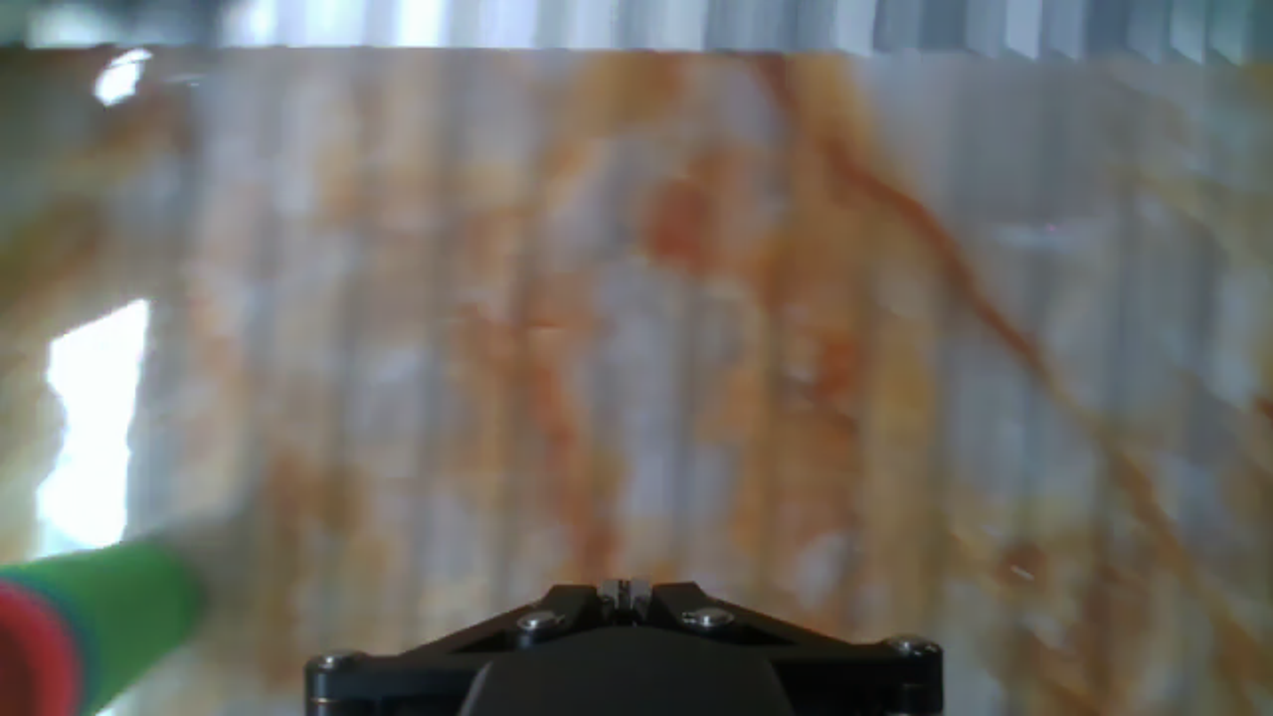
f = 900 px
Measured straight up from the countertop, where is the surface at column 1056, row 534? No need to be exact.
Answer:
~0cm
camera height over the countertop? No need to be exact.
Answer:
~42cm
